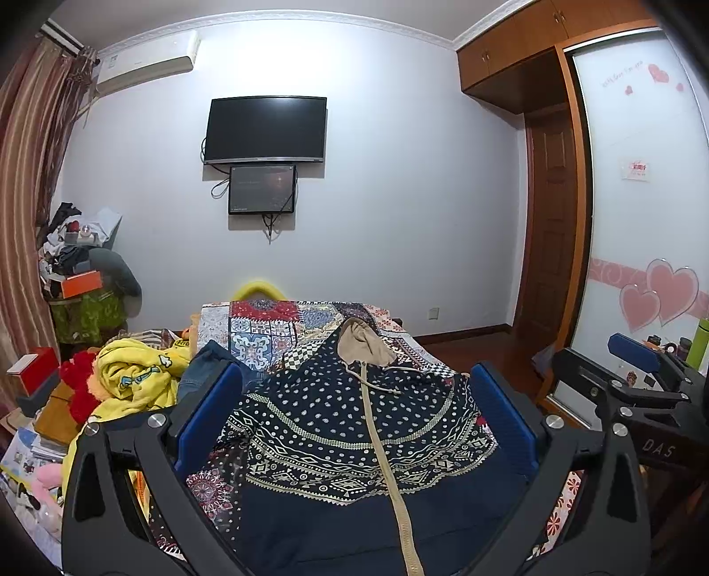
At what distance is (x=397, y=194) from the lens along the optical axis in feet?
5.64

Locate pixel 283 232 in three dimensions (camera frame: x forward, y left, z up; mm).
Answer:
(1587, 436, 318)

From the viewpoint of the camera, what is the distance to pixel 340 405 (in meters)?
0.51

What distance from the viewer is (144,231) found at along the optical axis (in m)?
1.32

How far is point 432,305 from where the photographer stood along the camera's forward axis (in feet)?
6.57

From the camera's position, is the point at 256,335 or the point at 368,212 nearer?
the point at 256,335

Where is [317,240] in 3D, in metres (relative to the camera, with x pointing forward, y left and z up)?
(1.654, 0.235, 0.278)

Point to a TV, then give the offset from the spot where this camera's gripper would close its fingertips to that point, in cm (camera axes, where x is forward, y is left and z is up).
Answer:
(265,129), offset (120.7, 52.4, 94.5)

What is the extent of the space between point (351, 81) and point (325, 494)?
199.9 centimetres

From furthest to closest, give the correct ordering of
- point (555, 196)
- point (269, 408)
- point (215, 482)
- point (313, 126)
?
point (555, 196), point (313, 126), point (269, 408), point (215, 482)

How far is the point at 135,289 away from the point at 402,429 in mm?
1753

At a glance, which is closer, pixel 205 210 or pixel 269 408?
pixel 269 408

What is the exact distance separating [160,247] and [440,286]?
197.3 cm

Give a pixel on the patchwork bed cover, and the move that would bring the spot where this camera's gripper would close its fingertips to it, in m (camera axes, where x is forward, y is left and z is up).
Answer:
(265,323), offset (0.713, 0.291, -0.088)

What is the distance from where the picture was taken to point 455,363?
174.9 cm

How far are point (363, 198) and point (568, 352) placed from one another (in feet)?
5.38

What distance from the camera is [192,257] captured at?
1.46 metres

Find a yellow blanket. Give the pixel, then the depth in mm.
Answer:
(133, 377), 443 mm

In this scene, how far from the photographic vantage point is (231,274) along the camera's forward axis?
5.111 feet

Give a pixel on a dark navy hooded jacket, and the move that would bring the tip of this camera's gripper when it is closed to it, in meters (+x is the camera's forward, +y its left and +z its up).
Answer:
(349,425), offset (0.338, 0.011, -0.230)

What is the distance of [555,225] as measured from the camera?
1.66m
